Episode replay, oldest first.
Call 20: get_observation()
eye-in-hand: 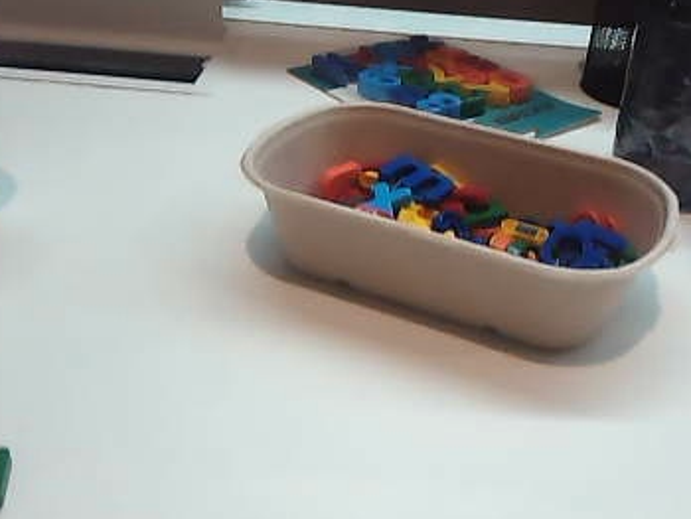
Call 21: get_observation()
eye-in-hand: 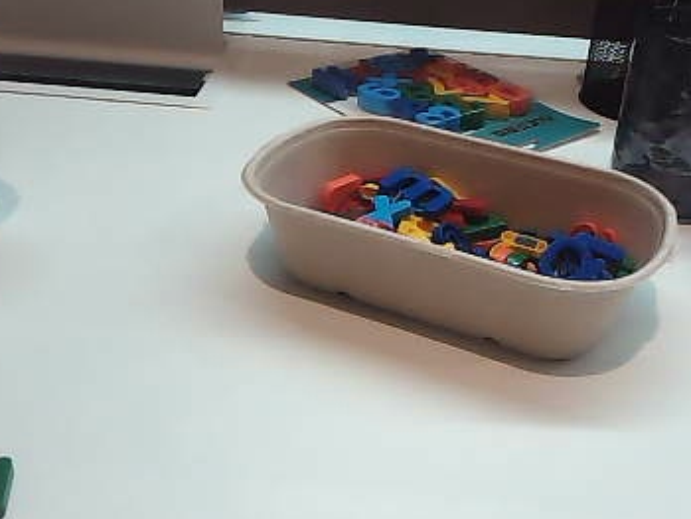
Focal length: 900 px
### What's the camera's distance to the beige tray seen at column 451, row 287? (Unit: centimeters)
35.7

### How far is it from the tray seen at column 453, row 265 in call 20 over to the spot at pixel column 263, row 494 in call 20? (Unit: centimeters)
11.5

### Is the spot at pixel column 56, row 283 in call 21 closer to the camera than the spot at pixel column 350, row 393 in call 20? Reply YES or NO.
NO

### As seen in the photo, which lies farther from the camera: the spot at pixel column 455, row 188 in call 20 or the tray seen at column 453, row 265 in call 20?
spot at pixel column 455, row 188 in call 20

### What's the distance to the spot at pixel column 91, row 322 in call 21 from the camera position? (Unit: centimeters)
38.3

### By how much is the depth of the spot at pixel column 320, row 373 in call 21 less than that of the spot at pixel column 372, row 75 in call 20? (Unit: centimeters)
23.8

